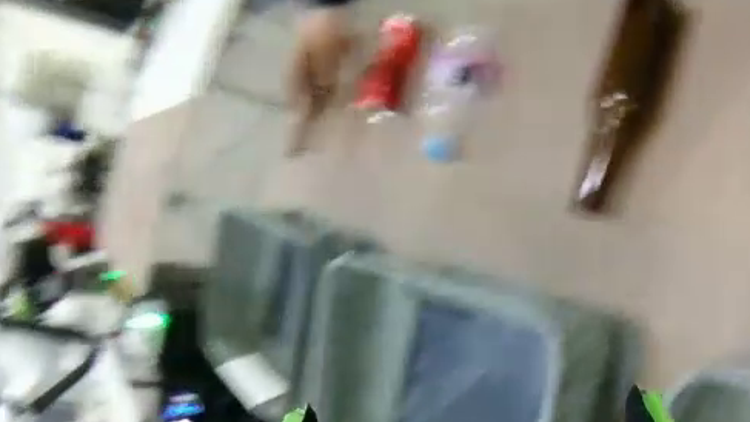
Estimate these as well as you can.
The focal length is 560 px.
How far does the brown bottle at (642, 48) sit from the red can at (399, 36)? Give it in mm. 350 millimetres.
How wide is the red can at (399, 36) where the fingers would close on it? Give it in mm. 47 millimetres.
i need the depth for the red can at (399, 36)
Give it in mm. 652 millimetres.
